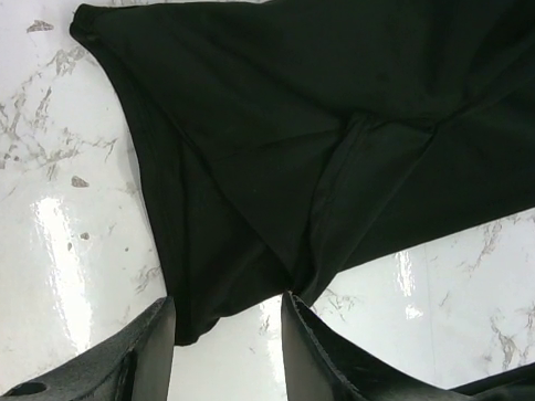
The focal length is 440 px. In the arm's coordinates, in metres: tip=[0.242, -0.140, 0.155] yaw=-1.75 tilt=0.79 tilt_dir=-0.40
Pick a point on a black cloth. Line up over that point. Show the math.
Black cloth: pixel (328, 129)
Spot straight below the gripper: (181, 258)
Offset right in the picture: about 0.100 m
Offset up in the picture: about 0.086 m
Picture right, in the arm's axes = (cos(yaw), sin(yaw)) = (cos(-1.75), sin(-1.75)) = (-0.178, -0.984)
Picture up, in the arm's axes = (-sin(yaw), cos(yaw)) = (0.984, -0.178)
Move = offset right * picture right + offset up * picture up = 0.100 * (-0.178, -0.984) + 0.086 * (0.984, -0.178) = (0.067, -0.114) m
Target = tip + move = (0.242, -0.140) + (0.067, -0.114) = (0.309, -0.254) m
Distance to move = sqrt(0.067^2 + (-0.114)^2) = 0.132 m
Lined up before moving (within 0.02 m)? 0.132 >= 0.02, so no
